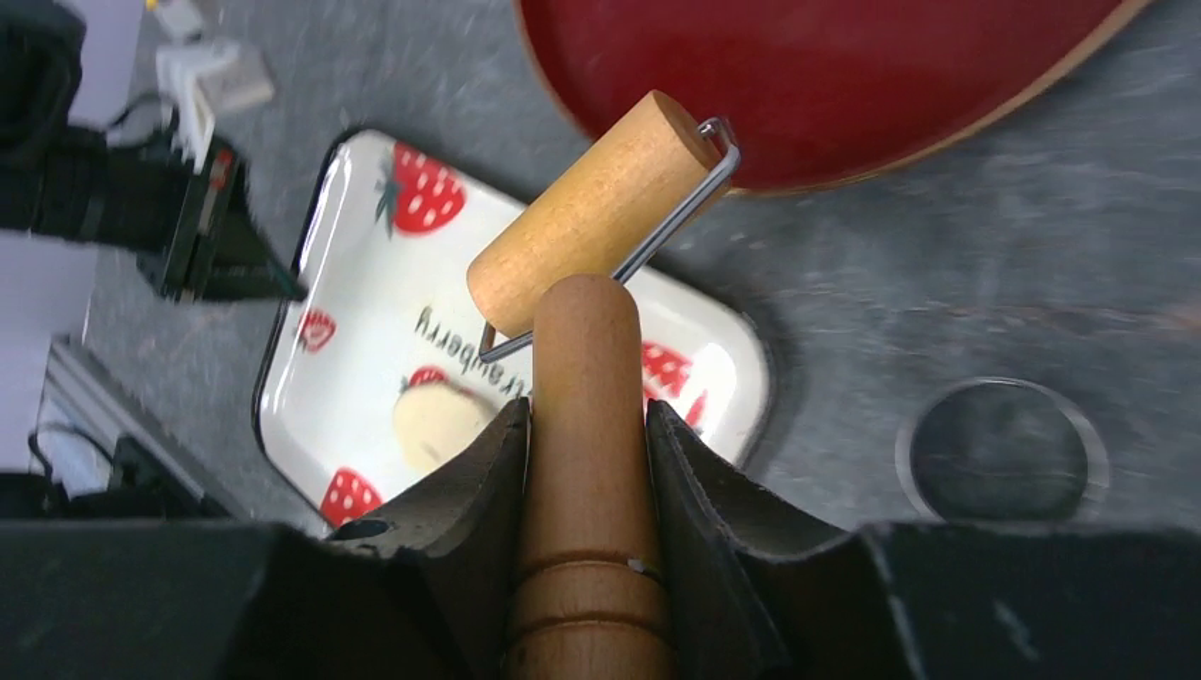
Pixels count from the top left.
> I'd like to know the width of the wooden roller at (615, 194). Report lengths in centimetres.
approximately 3.2 centimeters
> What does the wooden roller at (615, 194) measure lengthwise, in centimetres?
approximately 9.4 centimeters
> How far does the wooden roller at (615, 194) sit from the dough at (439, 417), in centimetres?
approximately 25.2 centimeters
